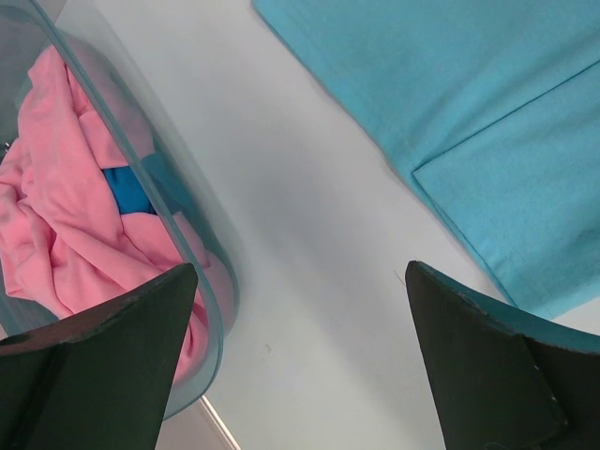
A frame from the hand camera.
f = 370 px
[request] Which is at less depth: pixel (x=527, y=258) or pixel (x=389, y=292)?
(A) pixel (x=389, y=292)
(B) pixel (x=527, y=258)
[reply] B
